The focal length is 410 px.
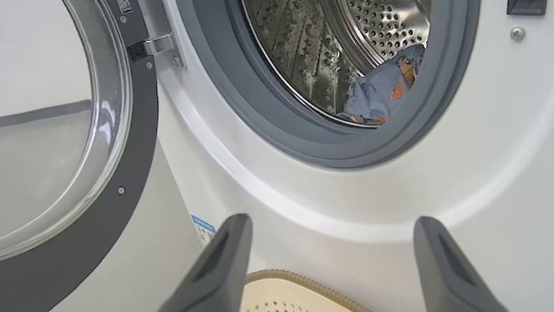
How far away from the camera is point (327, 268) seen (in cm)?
46.5

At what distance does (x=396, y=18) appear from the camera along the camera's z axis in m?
0.60

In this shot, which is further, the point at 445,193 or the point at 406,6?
the point at 406,6

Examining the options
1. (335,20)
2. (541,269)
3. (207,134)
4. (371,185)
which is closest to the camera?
(541,269)

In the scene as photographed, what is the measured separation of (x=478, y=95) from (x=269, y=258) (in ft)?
1.20

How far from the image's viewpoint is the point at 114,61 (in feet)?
1.46

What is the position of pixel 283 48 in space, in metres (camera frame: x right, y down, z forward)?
(0.010, -0.152, 0.581)

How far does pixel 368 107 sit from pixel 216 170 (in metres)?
0.21

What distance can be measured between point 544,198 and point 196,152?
1.345 feet

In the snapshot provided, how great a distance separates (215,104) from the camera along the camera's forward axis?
500mm

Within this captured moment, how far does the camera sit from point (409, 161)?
1.104 feet

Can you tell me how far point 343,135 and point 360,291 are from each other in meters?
0.18

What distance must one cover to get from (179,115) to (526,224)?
0.41m

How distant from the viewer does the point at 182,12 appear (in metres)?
0.46

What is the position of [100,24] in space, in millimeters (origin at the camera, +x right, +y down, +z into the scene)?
(-176, -131, 426)

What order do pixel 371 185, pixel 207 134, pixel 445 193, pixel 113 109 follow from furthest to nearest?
pixel 207 134 > pixel 113 109 > pixel 371 185 > pixel 445 193

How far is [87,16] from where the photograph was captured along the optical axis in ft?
1.37

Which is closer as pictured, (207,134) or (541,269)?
(541,269)

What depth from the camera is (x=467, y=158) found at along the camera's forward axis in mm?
292

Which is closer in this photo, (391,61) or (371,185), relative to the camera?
(371,185)

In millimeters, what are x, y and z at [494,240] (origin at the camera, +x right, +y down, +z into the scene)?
(162, 64, 290)

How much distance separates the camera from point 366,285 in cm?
42.6

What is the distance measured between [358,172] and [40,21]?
0.34 metres
